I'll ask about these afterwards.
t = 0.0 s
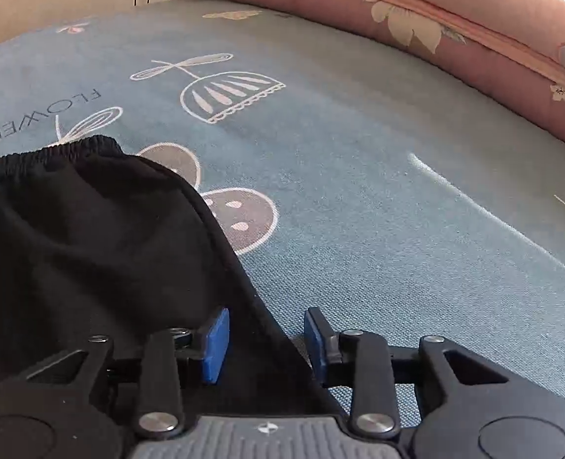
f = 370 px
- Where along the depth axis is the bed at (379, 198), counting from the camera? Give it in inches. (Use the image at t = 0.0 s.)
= 9.3
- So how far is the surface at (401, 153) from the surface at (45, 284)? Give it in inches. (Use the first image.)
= 10.2
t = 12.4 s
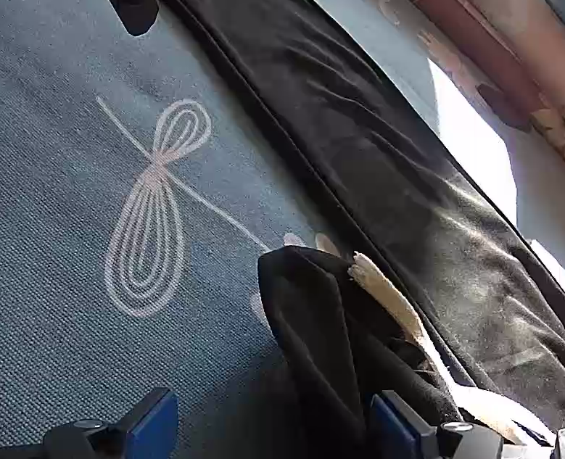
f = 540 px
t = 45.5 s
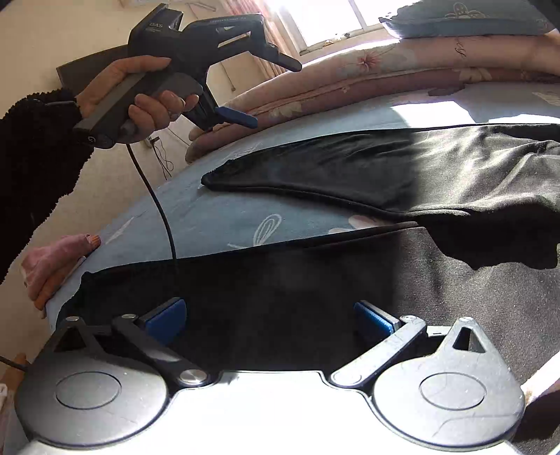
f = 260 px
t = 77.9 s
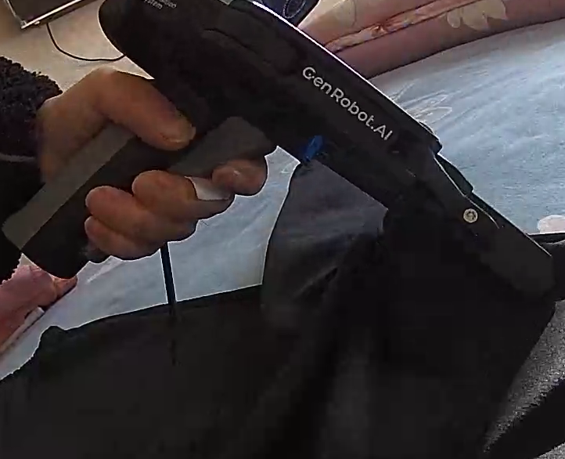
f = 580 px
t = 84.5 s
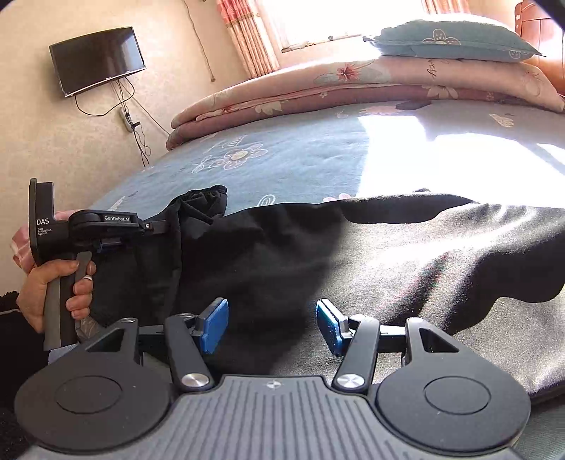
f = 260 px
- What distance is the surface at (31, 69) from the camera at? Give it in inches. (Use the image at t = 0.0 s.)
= 15.2
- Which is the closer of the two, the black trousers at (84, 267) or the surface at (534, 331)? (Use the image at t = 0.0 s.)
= black trousers at (84, 267)
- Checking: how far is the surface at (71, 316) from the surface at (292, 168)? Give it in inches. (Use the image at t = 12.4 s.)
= 6.6
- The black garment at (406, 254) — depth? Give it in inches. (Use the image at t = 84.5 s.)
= 9.1
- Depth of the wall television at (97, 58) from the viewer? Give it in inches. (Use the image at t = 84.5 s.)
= 43.5
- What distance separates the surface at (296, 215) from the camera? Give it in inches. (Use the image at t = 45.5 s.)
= 11.1
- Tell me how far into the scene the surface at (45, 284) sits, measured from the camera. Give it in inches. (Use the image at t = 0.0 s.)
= 5.3
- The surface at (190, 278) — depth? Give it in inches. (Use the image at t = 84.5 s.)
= 11.8
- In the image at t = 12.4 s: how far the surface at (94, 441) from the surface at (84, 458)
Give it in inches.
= 0.5
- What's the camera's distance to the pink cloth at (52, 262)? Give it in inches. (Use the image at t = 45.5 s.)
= 21.1
